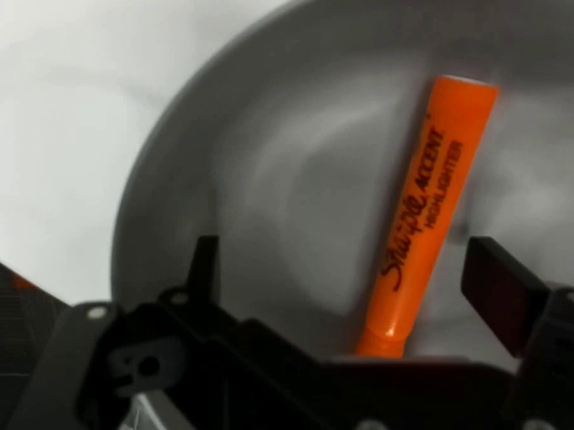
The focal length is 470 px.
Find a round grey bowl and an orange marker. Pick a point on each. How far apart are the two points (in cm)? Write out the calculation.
Round grey bowl: at (255, 163), depth ~ 15.8 cm
Orange marker: at (424, 215), depth ~ 15.6 cm
Difference in the image plane ~ 5.9 cm
Depth difference = 15.8 - 15.6 = 0.2 cm
Distance = sqrt(difference in the image plane**2 + depth difference**2) = sqrt(5.9**2 + 0.2**2) = 5.9 cm
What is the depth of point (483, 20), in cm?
12.1
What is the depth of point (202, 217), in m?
0.148
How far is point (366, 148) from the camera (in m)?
0.165
